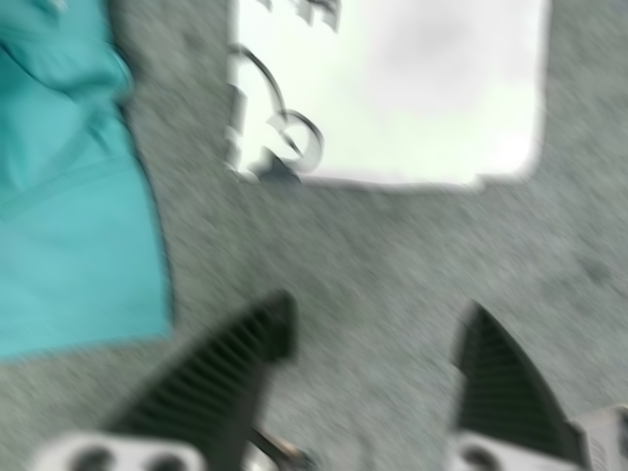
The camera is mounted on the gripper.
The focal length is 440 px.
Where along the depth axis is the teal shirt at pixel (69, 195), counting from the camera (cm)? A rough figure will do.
24 cm
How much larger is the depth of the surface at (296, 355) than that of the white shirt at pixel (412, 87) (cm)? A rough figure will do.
4 cm
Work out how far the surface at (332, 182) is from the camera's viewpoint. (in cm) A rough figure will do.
25 cm
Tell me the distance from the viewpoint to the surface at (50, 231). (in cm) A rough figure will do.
24 cm
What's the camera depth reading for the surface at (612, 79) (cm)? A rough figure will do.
25 cm
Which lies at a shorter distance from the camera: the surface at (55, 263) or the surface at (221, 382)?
the surface at (221, 382)
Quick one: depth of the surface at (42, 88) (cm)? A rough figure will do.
21 cm
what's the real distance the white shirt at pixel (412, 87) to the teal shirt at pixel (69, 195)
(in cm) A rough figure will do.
19 cm
